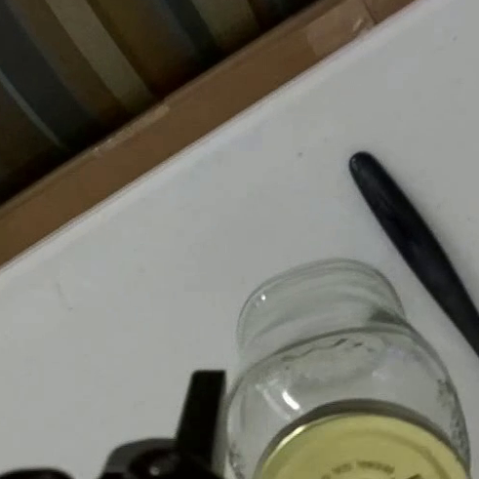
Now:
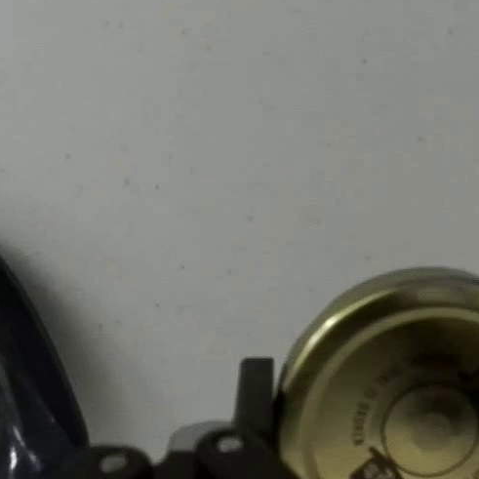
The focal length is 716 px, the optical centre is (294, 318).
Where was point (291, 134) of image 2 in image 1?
out of view
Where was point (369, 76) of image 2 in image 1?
out of view
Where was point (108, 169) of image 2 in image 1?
out of view
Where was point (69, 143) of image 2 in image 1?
out of view
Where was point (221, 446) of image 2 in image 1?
on the gripper
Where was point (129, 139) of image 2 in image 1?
out of view
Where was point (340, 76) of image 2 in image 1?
out of view
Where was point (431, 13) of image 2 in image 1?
out of view
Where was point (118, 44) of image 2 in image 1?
out of view
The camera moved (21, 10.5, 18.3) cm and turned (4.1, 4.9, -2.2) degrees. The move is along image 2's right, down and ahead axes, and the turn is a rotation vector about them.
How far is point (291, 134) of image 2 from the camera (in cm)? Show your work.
In image 1: out of view, so can't triangulate
Depth by eye: about 21.6 cm
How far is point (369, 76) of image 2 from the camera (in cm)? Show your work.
In image 1: out of view, so can't triangulate
Depth by eye: about 21.4 cm
